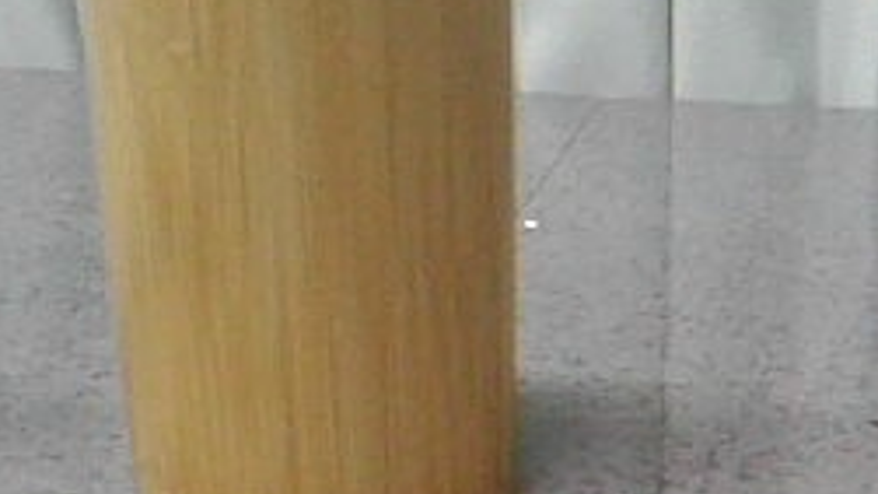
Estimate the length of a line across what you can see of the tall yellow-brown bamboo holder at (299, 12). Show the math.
Real span ≈ 7.6 cm
Edge pixels: (106, 215), (511, 206)
Span in the image = √((511 - 106)² + (215 - 206)²) = 405 px
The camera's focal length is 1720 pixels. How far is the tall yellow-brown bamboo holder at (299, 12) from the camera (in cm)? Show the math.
Depth = focal length × real span / span in the image = 1720 × 7.6 / 405 = 32.3 cm
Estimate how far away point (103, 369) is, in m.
0.45
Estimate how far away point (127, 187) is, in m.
0.32
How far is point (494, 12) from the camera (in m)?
0.33
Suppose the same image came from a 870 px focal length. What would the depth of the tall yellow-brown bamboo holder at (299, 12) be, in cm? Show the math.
Depth = focal length × real span / span in the image = 870 × 7.6 / 405 = 16.3 cm
